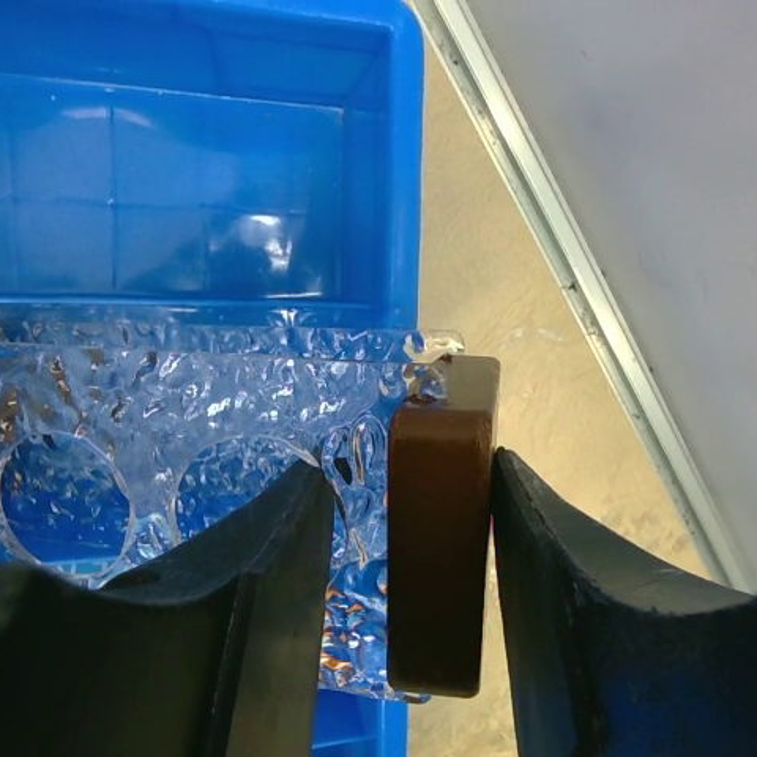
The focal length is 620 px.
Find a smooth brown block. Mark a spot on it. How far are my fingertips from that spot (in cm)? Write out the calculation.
Where the fingertips would meet: at (413, 463), depth ≈ 14.9 cm
Smooth brown block: at (442, 473), depth ≈ 11.2 cm
Ahead = object depth − fingertip depth = 11.2 − 14.9 = -3.7 cm
Right of the fingertips ≈ 0.6 cm
Down from the fingertips ≈ -0.2 cm
Total distance = √(ahead² + right² + down²) = √((-3.7)² + 0.6² + (-0.2)²) = 3.8 cm
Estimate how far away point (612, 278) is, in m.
0.336
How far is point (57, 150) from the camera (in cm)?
22.9
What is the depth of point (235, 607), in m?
0.062
